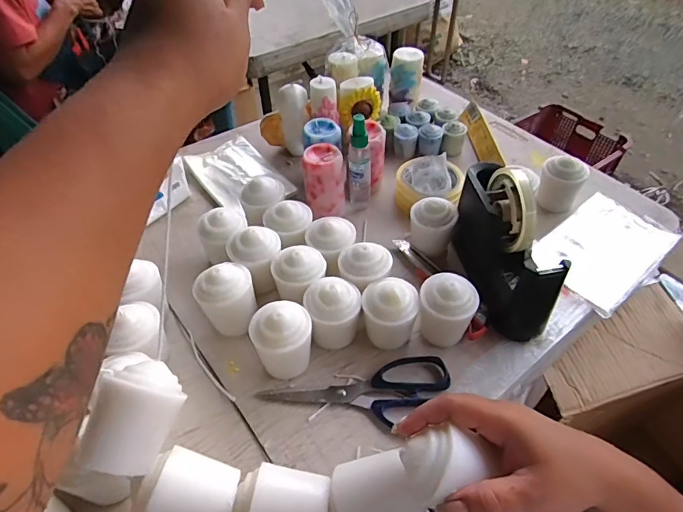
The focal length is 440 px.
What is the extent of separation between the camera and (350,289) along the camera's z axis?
44.2 cm

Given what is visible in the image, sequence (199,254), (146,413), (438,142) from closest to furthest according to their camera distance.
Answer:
(146,413) < (199,254) < (438,142)

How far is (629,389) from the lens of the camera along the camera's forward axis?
54.6 cm

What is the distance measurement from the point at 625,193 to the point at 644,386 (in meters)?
0.27

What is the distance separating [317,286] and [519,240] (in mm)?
213

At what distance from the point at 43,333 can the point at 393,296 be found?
1.000 ft

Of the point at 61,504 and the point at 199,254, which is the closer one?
the point at 61,504

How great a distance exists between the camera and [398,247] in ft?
1.84

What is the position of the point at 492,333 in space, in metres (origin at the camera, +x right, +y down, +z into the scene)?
(0.164, 0.083, 0.466)

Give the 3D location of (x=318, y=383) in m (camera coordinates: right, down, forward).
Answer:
(-0.022, 0.127, 0.440)

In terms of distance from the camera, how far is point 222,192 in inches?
24.68

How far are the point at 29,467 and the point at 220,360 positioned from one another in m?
0.31

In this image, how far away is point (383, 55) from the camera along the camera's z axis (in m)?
0.70

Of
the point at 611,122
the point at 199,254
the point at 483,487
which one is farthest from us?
the point at 611,122

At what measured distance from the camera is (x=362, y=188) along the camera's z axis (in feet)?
1.98

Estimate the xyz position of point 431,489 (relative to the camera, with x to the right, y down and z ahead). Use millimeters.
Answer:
(58, 150, 280)

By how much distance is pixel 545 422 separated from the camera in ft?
0.96

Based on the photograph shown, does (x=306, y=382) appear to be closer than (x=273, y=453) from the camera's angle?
No

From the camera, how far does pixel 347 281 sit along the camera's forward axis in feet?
1.47

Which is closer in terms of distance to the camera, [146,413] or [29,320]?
[29,320]

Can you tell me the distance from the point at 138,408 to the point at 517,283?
35.5 centimetres

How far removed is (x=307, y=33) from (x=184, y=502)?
985 mm

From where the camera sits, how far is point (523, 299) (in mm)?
443
